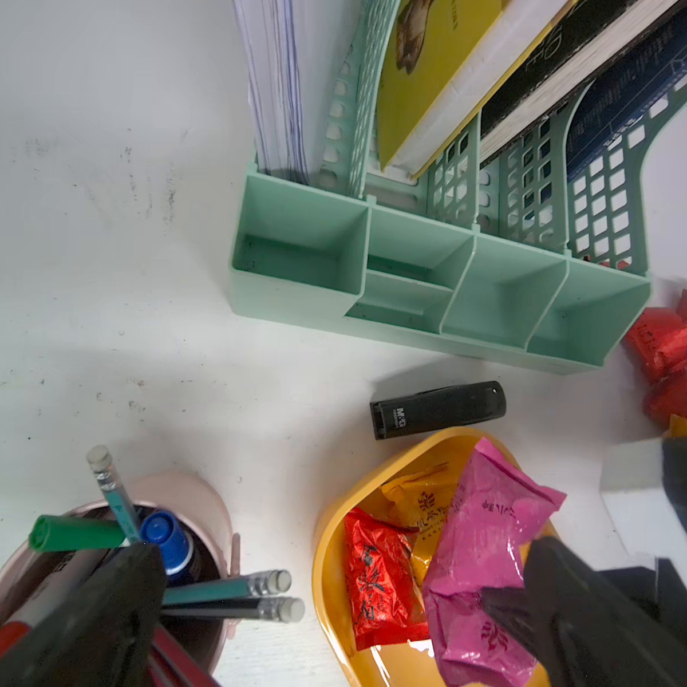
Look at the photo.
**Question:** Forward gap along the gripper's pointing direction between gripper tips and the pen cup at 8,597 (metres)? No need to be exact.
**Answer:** 0.04 metres.

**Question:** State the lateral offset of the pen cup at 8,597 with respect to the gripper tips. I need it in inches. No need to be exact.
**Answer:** 6 inches left.

